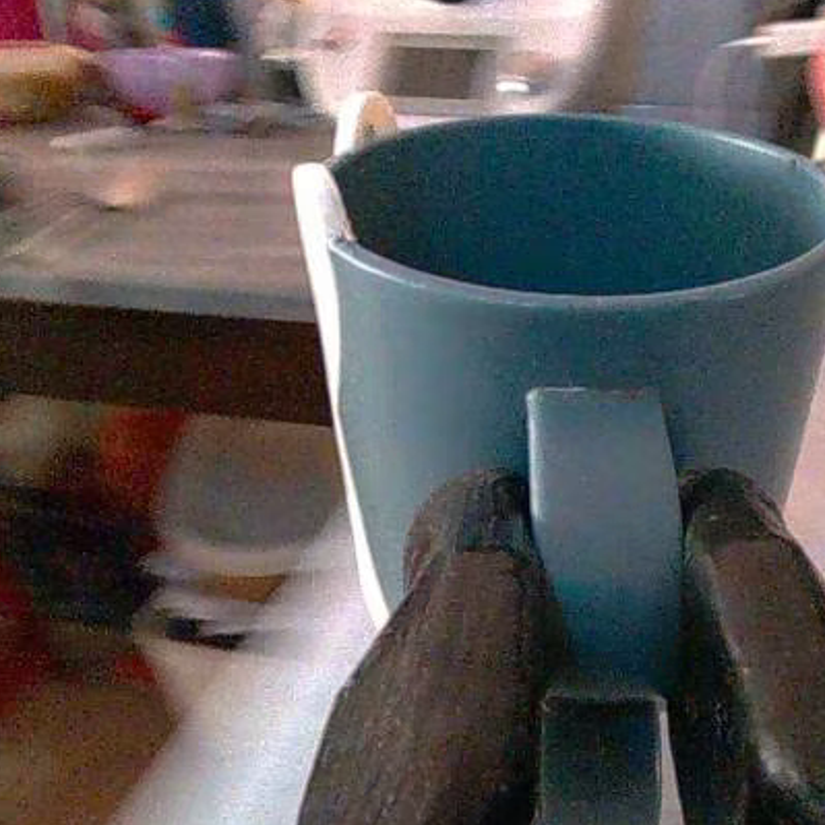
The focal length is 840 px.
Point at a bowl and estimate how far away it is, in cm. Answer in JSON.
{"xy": [160, 81], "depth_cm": 84.7}
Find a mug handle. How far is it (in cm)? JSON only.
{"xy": [604, 505], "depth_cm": 7.9}
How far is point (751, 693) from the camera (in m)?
0.061
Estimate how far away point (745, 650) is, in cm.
6.4
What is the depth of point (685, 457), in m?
0.101
